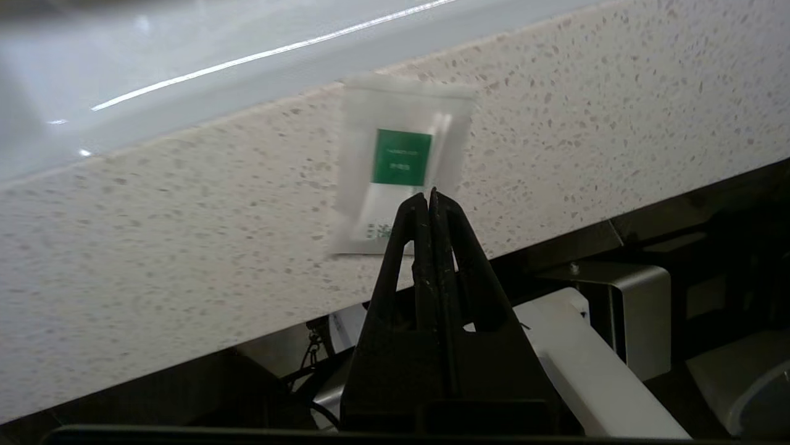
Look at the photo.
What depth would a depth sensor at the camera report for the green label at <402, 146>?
Around 21.1 cm.
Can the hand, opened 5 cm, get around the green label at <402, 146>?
Yes.
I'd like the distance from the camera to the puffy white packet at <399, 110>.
Around 20.5 cm.
